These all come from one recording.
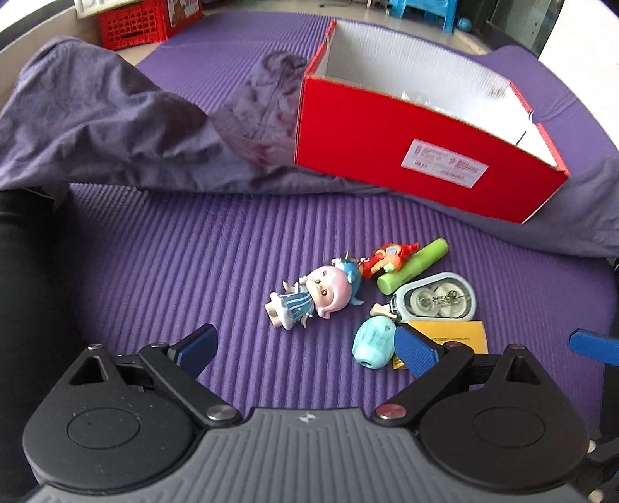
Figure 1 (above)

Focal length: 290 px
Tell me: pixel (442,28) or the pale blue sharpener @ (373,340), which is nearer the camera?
the pale blue sharpener @ (373,340)
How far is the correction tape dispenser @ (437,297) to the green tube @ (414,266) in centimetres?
approximately 3.3 cm
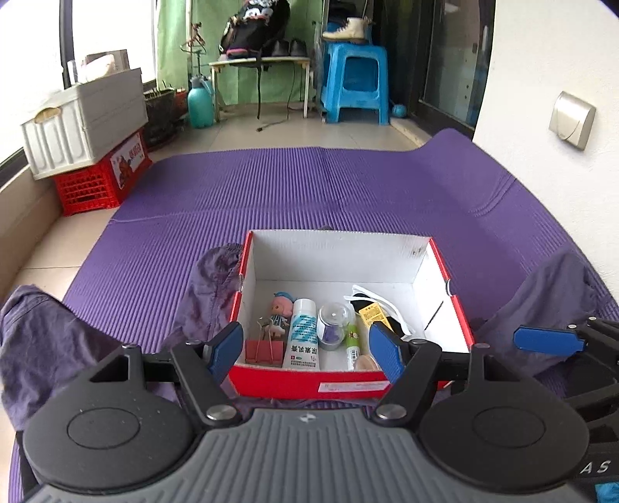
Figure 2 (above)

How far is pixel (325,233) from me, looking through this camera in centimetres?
approximately 41.5 cm
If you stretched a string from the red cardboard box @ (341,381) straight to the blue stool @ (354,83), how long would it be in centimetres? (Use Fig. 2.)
approximately 145.9 cm
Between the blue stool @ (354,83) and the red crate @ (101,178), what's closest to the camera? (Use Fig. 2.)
the red crate
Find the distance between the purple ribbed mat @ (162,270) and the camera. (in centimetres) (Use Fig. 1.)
approximately 22.3 cm
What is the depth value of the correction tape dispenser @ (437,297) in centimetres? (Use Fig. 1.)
approximately 21.9 cm
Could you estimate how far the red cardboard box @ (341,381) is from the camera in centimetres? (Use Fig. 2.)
approximately 28.2 cm
